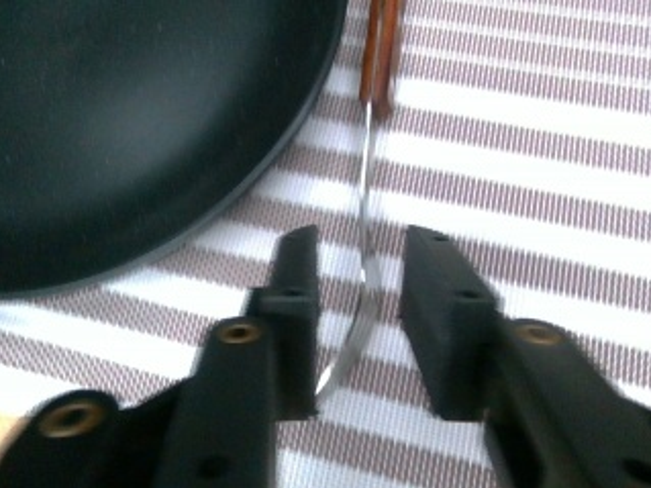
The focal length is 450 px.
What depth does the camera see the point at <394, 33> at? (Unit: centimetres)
Approximately 15.9 centimetres.
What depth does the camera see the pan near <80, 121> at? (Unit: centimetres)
Approximately 16.6 centimetres.
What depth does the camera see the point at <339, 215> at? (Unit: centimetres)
Approximately 15.7 centimetres.
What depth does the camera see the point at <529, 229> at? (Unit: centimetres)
Approximately 14.9 centimetres.
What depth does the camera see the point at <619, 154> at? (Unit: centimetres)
Approximately 15.2 centimetres.
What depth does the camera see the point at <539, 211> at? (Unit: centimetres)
Approximately 15.0 centimetres.
